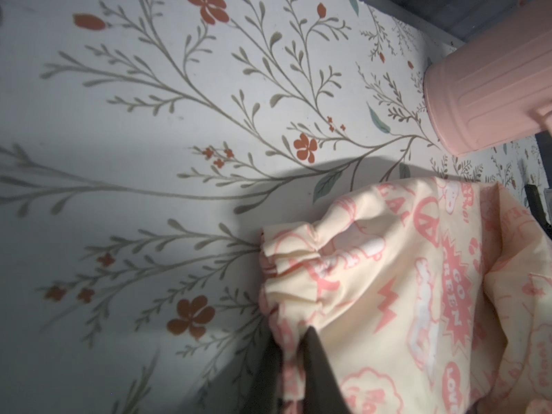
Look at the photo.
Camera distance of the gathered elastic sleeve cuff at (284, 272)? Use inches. 3.4 in or so.
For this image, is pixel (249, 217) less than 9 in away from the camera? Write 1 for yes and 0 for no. 1
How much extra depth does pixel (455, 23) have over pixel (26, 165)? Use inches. 8.8 in more distance.
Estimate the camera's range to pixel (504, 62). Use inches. The depth is 6.1 in.
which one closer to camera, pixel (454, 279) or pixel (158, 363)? That would be pixel (158, 363).
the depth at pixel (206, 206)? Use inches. Depth: 3.7 in.
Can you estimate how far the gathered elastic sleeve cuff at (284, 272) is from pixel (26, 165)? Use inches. approx 3.3 in
